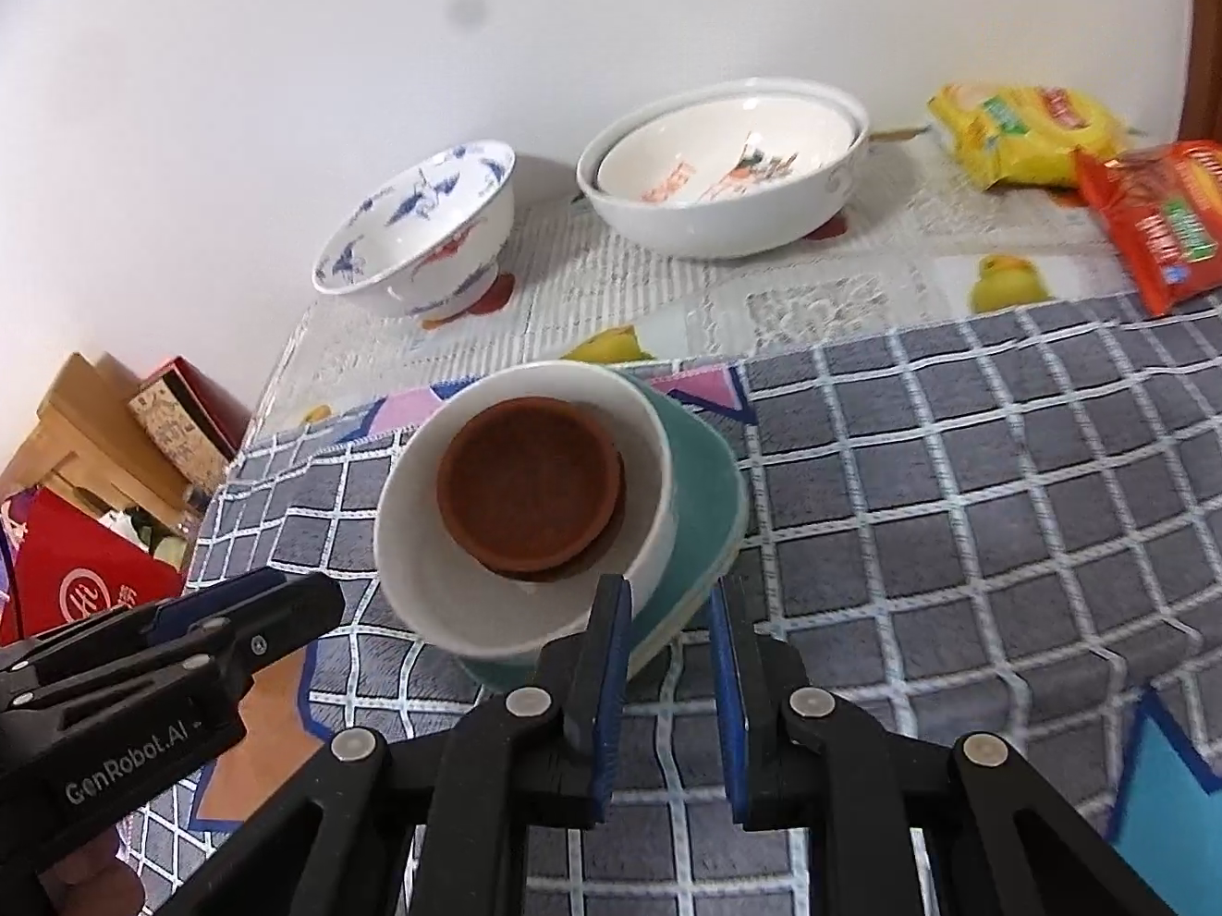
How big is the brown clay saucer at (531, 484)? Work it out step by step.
True span: about 7.1 cm
Edges: (468, 552), (595, 415)
Apparent span = sqrt((595 - 468)^2 + (552 - 415)^2) = 187 px
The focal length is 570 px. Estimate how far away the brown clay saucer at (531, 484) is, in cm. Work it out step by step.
Distance = focal length * true span / apparent span = 570 * 7.1 / 187 = 21.6 cm
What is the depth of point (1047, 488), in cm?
21.4
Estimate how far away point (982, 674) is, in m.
0.179
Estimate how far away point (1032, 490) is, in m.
0.216
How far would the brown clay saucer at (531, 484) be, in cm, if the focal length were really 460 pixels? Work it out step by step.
Distance = focal length * true span / apparent span = 460 * 7.1 / 187 = 17.5 cm
